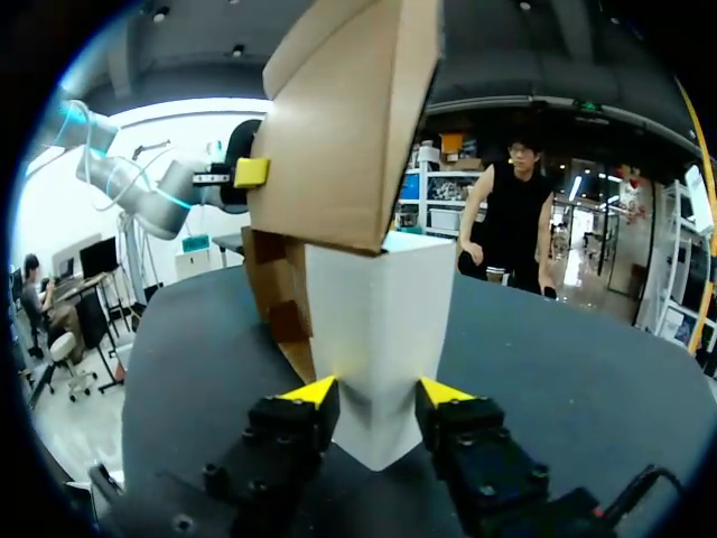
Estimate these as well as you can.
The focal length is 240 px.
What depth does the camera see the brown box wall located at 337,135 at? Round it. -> 8 centimeters
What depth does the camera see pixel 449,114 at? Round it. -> 270 centimeters
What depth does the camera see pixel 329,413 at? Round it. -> 10 centimeters
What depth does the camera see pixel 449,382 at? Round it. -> 20 centimeters
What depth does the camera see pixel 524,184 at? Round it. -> 104 centimeters
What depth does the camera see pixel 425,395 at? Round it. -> 10 centimeters
